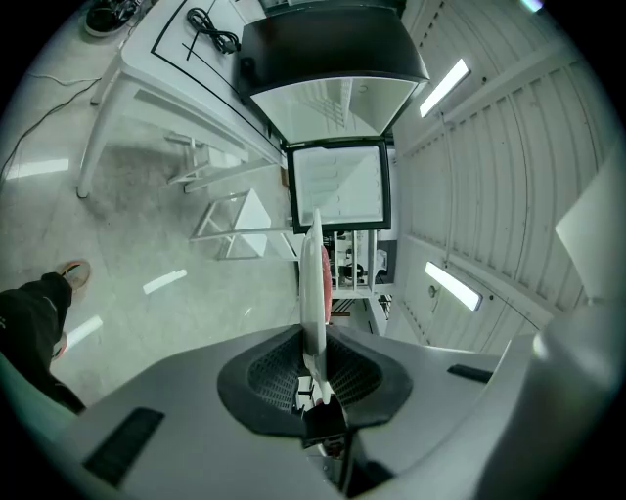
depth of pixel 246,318 153.2 cm.
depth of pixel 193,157 79.7 cm.
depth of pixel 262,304 189.1 cm.
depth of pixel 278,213 260.7 cm.
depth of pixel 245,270 158.8 cm.
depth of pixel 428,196 240.2 cm.
